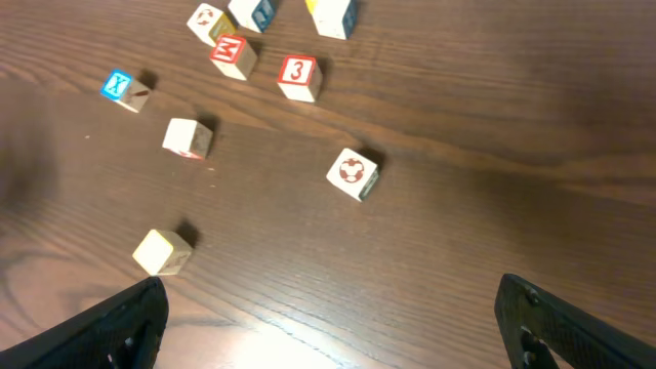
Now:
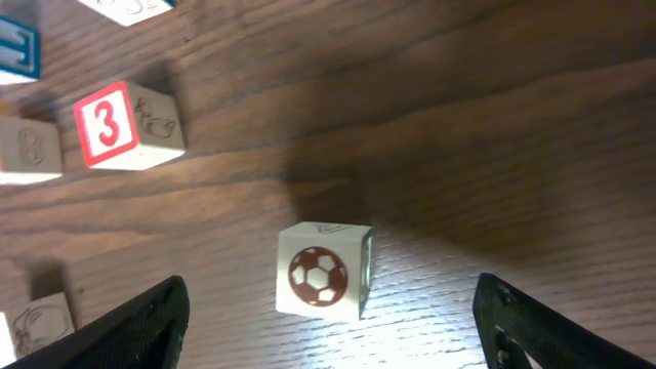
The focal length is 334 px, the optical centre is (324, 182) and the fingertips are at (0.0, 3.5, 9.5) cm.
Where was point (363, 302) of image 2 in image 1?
[363, 193]
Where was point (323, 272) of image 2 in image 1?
[354, 169]
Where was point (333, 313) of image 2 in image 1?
[350, 186]
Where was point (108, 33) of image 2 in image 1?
[309, 32]
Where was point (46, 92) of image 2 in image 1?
[261, 40]
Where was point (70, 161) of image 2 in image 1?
[254, 76]
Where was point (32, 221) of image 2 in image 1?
[215, 93]
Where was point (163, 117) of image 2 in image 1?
[317, 81]
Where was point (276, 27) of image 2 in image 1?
[386, 73]
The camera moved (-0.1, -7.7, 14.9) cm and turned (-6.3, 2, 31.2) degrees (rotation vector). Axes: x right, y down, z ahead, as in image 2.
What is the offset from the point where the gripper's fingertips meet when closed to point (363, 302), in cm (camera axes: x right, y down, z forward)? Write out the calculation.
In image 1: (363, 193)
Lens distortion: small
Corrected for the turn = (363, 193) rotated by (6.3, -2, -31.2) degrees = (342, 139)
Parallax in y = 139 - 302 = -163 px
Pixels from centre = 139 - 182 = -43 px
Depth = (focal length × move down - pixels from centre × move ahead) / parallax = (334 × (-7.7) - (-43) × 14.9) / (-163) = (-2571.8 - (-640.7)) / (-163) = -1931.1 / (-163) = 11.8 cm
Right of the camera = (x - centre x) × depth / focal length = (363 - 324) × 11.8 / 334 = 1.4 cm
Down from the camera = (y - centre y) × depth / focal length = (302 - 182) × 11.8 / 334 = 4.2 cm
Offset = (right, down, depth) - fingertips = (1.4, 4.2, 11.8) - (0.0, 3.5, 9.5) = (1.4, 0.7, 2.3) cm
Between the fingers? no
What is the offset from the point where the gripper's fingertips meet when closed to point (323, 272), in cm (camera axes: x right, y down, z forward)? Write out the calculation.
In image 1: (354, 169)
Lens distortion: small
Corrected for the turn = (354, 169) rotated by (6.3, -2, -31.2) degrees = (322, 123)
Parallax in y = 123 - 272 = -149 px
Pixels from centre = 123 - 182 = -59 px
Depth = (focal length × move down - pixels from centre × move ahead) / parallax = (334 × (-7.7) - (-59) × 14.9) / (-149) = (-2571.8 - (-879.1)) / (-149) = -1692.7 / (-149) = 11.4 cm
Right of the camera = (x - centre x) × depth / focal length = (323 - 324) × 11.4 / 334 = 0.0 cm
Down from the camera = (y - centre y) × depth / focal length = (272 - 182) × 11.4 / 334 = 3.1 cm
Offset = (right, down, depth) - fingertips = (0.0, 3.1, 11.4) - (0.0, 3.5, 9.5) = (0.0, -0.4, 1.9) cm
Between the fingers? no
